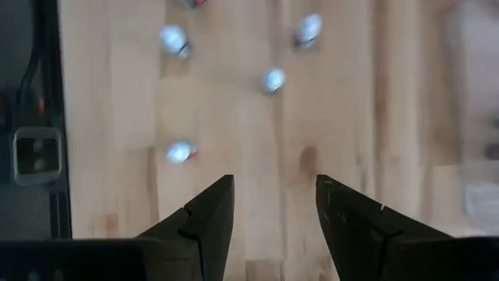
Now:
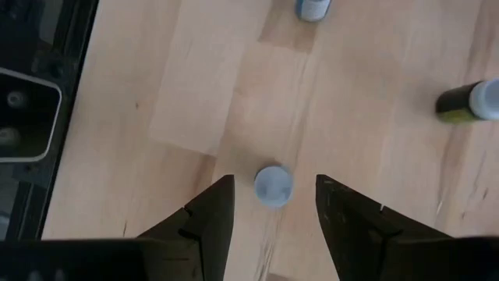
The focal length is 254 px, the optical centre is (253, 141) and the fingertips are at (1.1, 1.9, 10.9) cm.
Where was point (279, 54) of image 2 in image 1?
[173, 81]
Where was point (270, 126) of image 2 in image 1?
[179, 121]
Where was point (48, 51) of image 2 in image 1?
[44, 114]
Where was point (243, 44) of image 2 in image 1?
[151, 82]
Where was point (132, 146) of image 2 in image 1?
[106, 156]
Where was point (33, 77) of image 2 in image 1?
[41, 127]
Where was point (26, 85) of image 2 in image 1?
[40, 138]
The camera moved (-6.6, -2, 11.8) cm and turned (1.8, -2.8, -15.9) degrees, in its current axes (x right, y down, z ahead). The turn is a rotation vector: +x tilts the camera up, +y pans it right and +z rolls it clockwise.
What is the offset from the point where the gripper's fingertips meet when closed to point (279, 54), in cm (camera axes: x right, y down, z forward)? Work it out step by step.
Same point in image 1: (173, 81)
Lens distortion: small
Corrected for the turn = (173, 81) rotated by (-1.8, 2.8, 15.9) degrees = (205, 72)
Disparity in x = 205 − 279 = -74 px
Pixels from centre = 205 − 253 = -48 px
Depth = (focal length × move right − pixels from centre × move ahead) / disparity = (254 × (-6.6) − (-48) × 11.8) / (-74) = (-1676.4 − (-566.4)) / (-74) = -1110 / (-74) = 15.0 cm
Right of the camera = (x − centre x) × depth / focal length = (279 − 253) × 15.0 / 254 = 1.5 cm
Down from the camera = (y − centre y) × depth / focal length = (54 − 141) × 15.0 / 254 = -5.1 cm
From the fingertips = (right, down, depth) − fingertips = (1.5, -5.1, 15.0) − (1.1, 1.9, 10.9) = (0.4, -7.0, 4.1) cm
Would closing now pinch that exact spot? no
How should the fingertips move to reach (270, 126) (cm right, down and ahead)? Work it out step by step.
Same point in image 1: (179, 121)
Lens distortion: small
Corrected for the turn = (179, 121) rotated by (-1.8, 2.8, 15.9) degrees = (199, 112)
Disparity in x = 199 − 270 = -71 px
Pixels from centre = 199 − 253 = -54 px
Depth = (focal length × move right − pixels from centre × move ahead) / disparity = (254 × (-6.6) − (-54) × 11.8) / (-71) = (-1676.4 − (-637.2)) / (-71) = -1039.2 / (-71) = 14.6 cm
Right of the camera = (x − centre x) × depth / focal length = (270 − 253) × 14.6 / 254 = 1.0 cm
Down from the camera = (y − centre y) × depth / focal length = (126 − 141) × 14.6 / 254 = -0.9 cm
From the fingertips = (right, down, depth) − fingertips = (1.0, -0.9, 14.6) − (1.1, 1.9, 10.9) = (-0.1, -2.8, 3.7) cm
Would closing now pinch that exact spot? no
